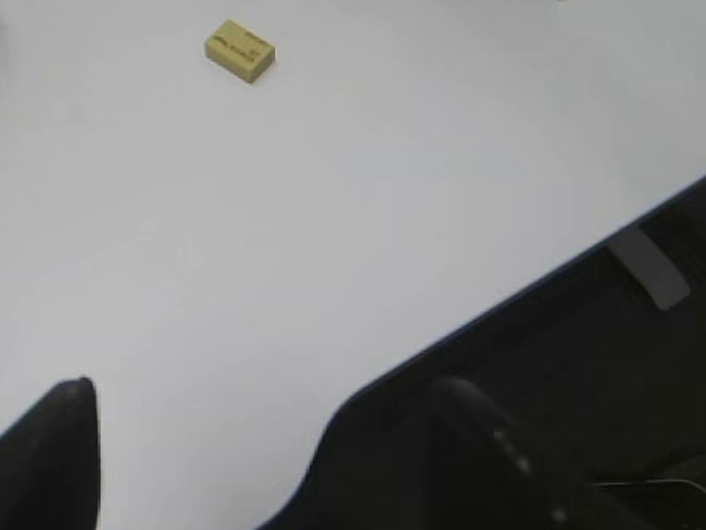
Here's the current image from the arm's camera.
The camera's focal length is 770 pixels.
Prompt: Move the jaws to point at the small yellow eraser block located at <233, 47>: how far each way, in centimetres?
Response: Left 0.9 cm / up 1.9 cm.

